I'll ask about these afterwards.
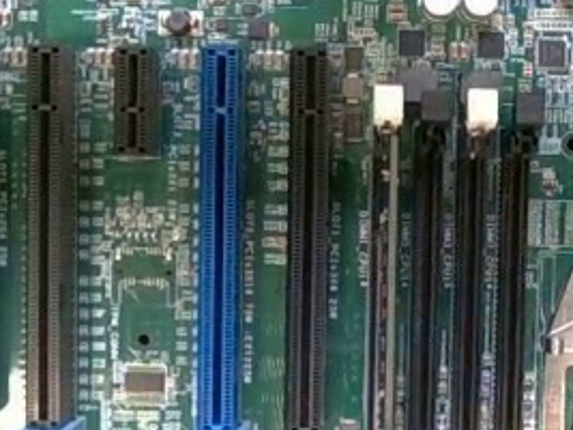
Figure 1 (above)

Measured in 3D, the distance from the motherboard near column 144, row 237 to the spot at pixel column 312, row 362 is 2 in.
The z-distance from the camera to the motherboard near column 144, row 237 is 8 in.
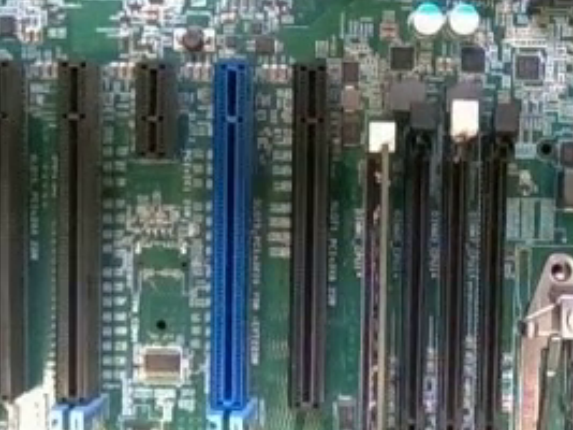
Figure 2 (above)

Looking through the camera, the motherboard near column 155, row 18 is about 9 in away.
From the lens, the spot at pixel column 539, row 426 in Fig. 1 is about 8 in away.
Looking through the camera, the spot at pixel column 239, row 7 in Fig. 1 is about 8 in away.
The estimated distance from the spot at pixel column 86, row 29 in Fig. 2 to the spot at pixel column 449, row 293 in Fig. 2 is 5 in.
